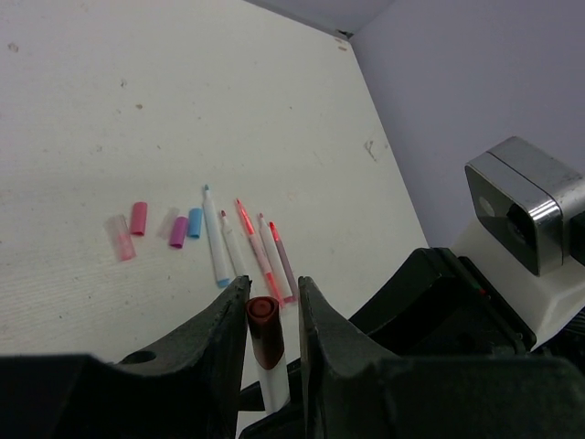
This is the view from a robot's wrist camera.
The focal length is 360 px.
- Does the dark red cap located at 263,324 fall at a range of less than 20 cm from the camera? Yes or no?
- yes
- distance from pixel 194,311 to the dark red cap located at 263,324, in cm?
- 24.9 cm
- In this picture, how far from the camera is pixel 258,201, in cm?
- 44.4 cm
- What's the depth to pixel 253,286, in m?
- 0.398 m
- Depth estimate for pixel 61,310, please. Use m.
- 0.269 m
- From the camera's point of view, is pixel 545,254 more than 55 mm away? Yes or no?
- yes
